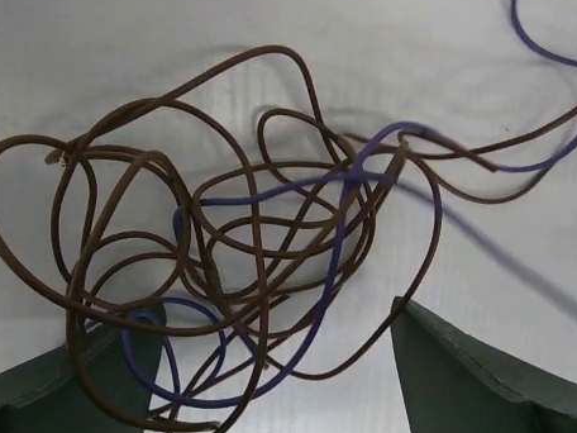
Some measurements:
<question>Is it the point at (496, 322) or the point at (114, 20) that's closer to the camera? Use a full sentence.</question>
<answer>Measured from the camera, the closer of the point at (496, 322) and the point at (114, 20) is the point at (114, 20).</answer>
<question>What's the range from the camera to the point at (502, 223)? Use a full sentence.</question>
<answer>The distance from the camera to the point at (502, 223) is 177 millimeters.</answer>
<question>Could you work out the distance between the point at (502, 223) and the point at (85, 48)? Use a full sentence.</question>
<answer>From the point at (502, 223) to the point at (85, 48) it is 145 millimeters.</answer>
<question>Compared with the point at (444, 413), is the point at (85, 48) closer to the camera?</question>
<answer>No</answer>
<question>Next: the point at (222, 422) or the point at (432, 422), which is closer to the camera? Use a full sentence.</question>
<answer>Between the point at (222, 422) and the point at (432, 422), the one more in the foreground is the point at (432, 422).</answer>
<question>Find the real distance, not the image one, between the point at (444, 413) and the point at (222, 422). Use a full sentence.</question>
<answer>The estimated distance from the point at (222, 422) to the point at (444, 413) is 89 millimeters.</answer>
